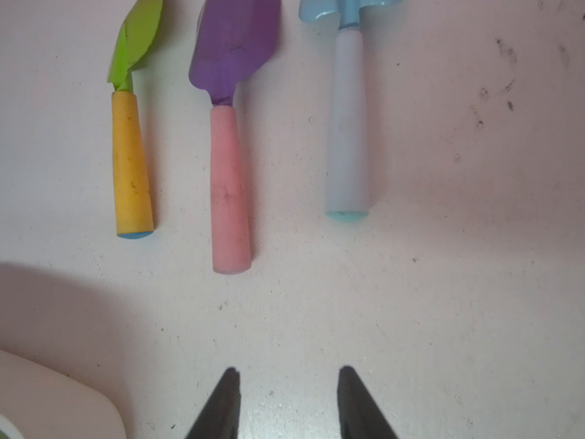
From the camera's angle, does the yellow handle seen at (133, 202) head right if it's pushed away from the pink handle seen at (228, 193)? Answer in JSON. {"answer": "no"}
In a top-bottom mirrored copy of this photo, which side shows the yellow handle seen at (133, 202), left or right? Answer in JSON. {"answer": "left"}
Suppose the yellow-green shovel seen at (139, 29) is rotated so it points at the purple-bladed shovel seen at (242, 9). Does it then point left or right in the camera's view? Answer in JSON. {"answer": "right"}
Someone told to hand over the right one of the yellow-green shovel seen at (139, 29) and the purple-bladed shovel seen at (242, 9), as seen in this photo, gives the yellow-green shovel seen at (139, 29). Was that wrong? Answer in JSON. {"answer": "yes"}
